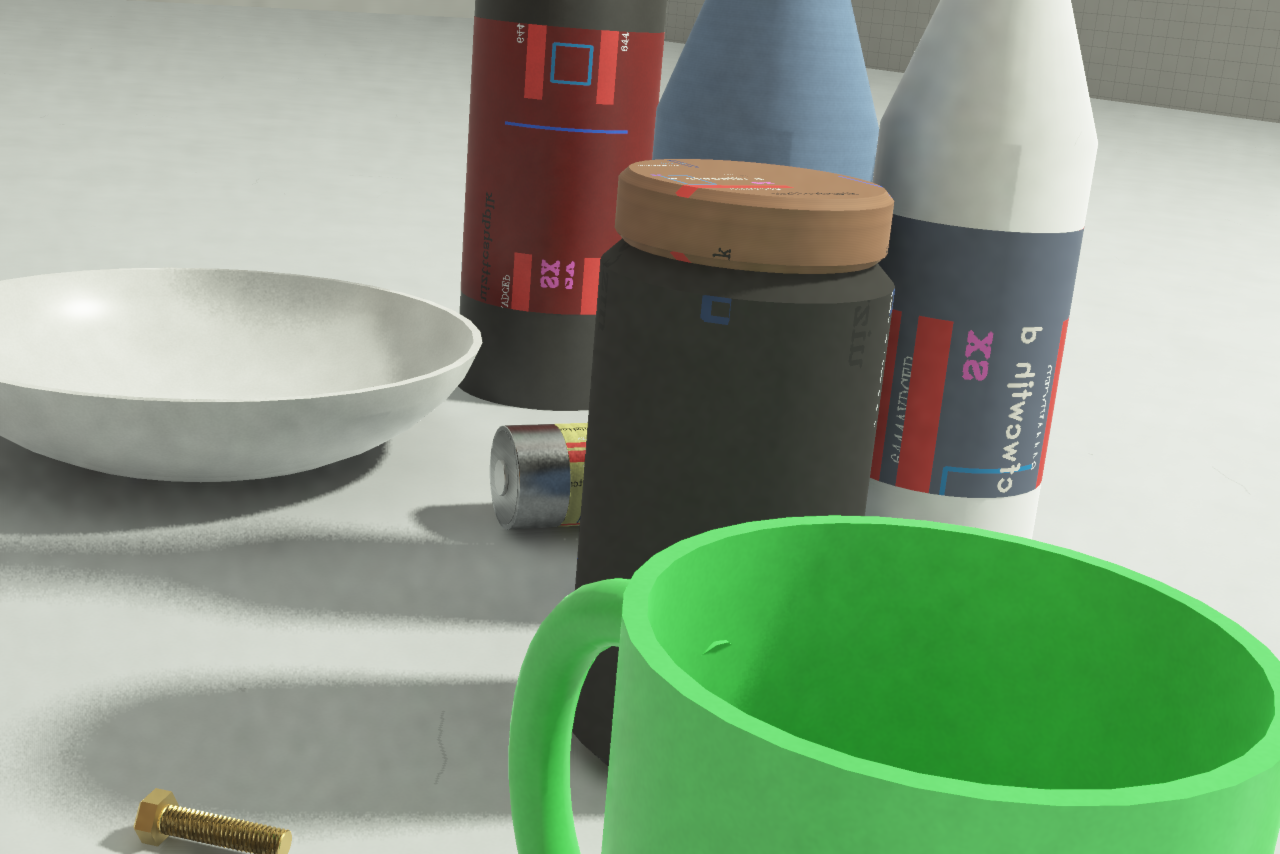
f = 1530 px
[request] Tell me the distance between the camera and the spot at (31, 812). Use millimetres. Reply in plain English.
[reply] About 311 millimetres from the camera.
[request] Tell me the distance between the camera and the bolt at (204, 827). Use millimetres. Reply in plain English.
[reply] About 300 millimetres from the camera.
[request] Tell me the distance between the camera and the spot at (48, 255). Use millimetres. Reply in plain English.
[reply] About 822 millimetres from the camera.
